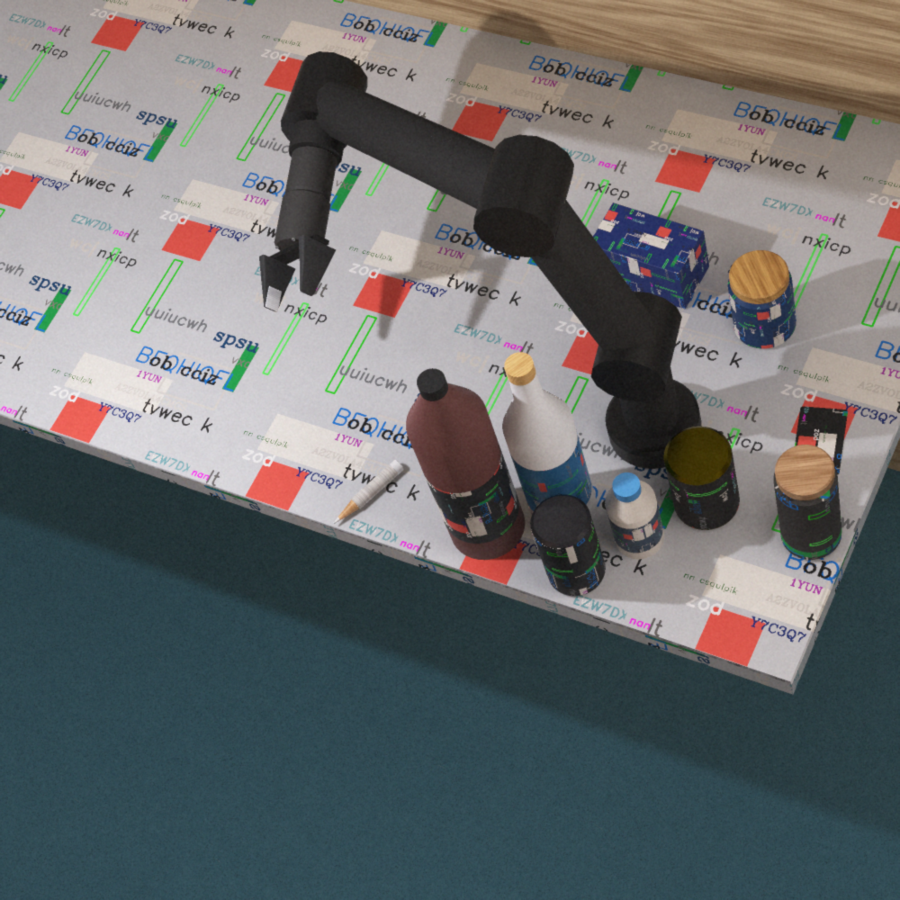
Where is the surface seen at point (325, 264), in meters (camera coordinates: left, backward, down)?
(0.141, -2.270, -0.210)

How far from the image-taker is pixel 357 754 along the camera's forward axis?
10.329 ft

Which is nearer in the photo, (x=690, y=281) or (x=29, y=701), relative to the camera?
(x=690, y=281)

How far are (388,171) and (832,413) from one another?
2.253 ft

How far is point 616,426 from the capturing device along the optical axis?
7.543 ft

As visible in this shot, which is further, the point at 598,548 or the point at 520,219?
the point at 598,548

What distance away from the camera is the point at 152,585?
3385 millimetres

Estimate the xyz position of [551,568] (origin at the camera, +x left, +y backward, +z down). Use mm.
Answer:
(-110, -2190, 129)

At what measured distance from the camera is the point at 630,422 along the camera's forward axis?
227.2 cm

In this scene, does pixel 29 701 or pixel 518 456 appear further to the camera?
pixel 29 701

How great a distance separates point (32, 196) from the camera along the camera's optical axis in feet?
8.900

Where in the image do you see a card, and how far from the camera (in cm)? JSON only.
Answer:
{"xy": [823, 430], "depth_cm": 228.1}

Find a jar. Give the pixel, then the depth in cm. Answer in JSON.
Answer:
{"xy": [761, 299], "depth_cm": 226.6}

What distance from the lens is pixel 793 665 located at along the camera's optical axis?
214.3 cm

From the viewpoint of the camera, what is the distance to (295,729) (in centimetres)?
319.3

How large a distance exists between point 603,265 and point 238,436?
1.939 feet

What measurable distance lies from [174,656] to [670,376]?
1362 mm

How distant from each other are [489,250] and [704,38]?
37.7cm

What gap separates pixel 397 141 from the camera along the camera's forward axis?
2.152m
